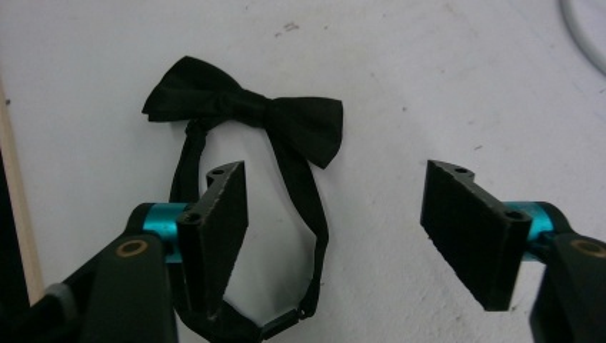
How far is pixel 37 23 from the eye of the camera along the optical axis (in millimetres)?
184

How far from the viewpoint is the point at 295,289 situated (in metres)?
0.144

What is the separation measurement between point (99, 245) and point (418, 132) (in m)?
0.172

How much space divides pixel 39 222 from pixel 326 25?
0.187 m

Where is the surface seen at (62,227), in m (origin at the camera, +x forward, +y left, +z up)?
(0.150, 0.117, -0.028)

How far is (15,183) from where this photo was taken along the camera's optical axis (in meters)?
0.154

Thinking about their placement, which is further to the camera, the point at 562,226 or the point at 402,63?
the point at 402,63

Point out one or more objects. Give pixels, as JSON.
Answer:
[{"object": "bow tie", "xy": [250, 110]}]

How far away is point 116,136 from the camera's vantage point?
0.539ft

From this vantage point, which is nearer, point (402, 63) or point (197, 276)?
point (197, 276)

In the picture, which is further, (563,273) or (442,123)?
(442,123)

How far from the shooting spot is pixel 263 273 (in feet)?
0.479

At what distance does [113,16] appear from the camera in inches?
7.36

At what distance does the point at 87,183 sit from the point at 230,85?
0.088 metres

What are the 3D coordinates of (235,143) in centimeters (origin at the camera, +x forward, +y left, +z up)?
(16.5, 3.6, 1.5)

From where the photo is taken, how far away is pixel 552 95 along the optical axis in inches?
7.11

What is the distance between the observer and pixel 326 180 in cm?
16.1

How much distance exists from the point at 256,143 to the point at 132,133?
0.067 metres
